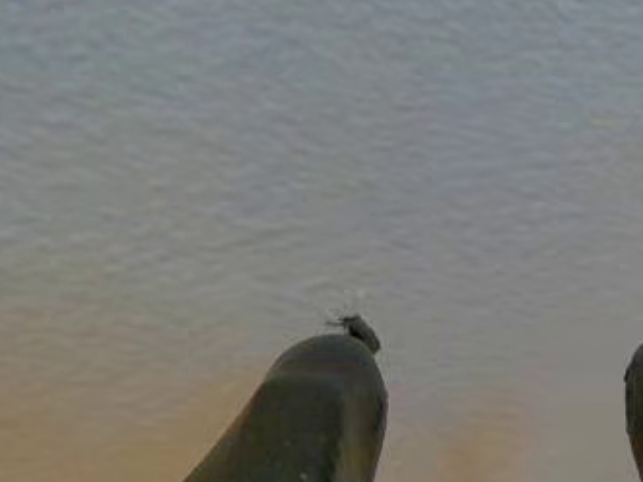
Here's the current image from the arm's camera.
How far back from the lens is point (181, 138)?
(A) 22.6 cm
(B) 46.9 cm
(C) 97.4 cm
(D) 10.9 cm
D
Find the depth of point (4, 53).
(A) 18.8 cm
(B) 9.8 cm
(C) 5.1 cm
B
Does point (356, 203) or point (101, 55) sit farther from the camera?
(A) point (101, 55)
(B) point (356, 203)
B
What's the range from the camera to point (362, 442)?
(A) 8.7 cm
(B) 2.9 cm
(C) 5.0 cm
A
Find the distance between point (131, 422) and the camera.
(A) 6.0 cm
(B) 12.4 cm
B
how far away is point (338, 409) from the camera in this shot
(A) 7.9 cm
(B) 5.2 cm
A
